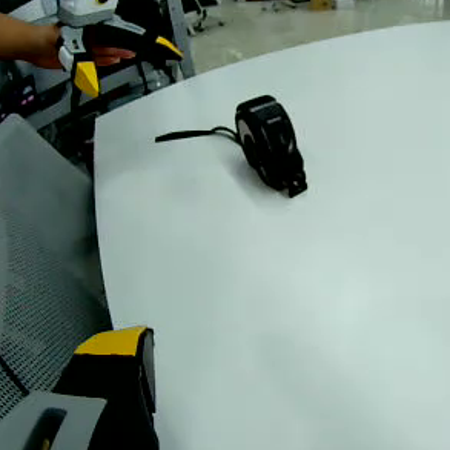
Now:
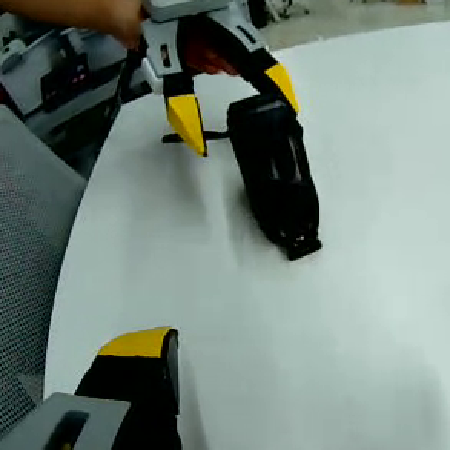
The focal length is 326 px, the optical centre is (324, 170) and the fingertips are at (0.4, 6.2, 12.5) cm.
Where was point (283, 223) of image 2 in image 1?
[284, 174]
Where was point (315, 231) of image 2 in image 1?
[304, 178]
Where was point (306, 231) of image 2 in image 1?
[298, 178]
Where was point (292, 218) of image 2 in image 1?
[290, 171]
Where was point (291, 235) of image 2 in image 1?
[289, 182]
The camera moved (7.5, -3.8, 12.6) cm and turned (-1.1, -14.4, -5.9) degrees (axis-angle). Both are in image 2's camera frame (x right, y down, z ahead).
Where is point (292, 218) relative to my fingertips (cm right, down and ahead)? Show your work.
Same point in image 1: (290, 171)
Lens distortion: small
With the camera's turn undone = (290, 171) rotated by (1.1, 14.4, 5.9) degrees = (373, 165)
Shift in x = 373 - 292 = 81 px
Pixels from centre = 373 - 324 = 49 px
Depth = (focal length * move right - pixels from centre * move ahead) / shift = (326 * 7.5 - 49 * 12.6) / 81 = (2445 - 617.4) / 81 = 1827.6 / 81 = 22.6 cm
Right of the camera = (x - centre x) * depth / focal length = (292 - 324) * 22.6 / 326 = -2.2 cm
Down from the camera = (y - centre y) * depth / focal length = (218 - 170) * 22.6 / 326 = 3.3 cm
From the fingertips = (right, down, depth) - fingertips = (-2.2, 3.3, 22.6) - (0.4, 6.2, 12.5) = (-2.6, -2.9, 10.1) cm
Between the fingers? no
